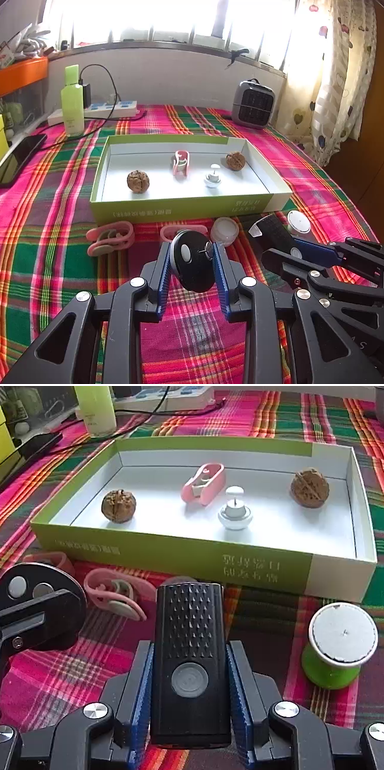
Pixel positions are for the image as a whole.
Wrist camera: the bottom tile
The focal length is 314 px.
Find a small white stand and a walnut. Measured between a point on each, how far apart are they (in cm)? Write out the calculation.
Small white stand: pixel (235, 513), depth ≈ 21.9 cm
Walnut: pixel (118, 506), depth ≈ 24.2 cm
Offset in the image plane ≈ 9.0 cm
Depth offset = 24.2 − 21.9 = 2.3 cm
Distance = √(offset in the image plane² + depth offset²) = √(9.0² + 2.3²) = 9.3 cm
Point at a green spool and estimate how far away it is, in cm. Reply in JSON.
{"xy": [339, 643], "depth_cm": 12.4}
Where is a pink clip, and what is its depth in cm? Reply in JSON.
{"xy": [203, 483], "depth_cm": 25.9}
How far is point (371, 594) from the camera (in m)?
0.173
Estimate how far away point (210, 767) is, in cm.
12.4
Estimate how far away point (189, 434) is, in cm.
36.8
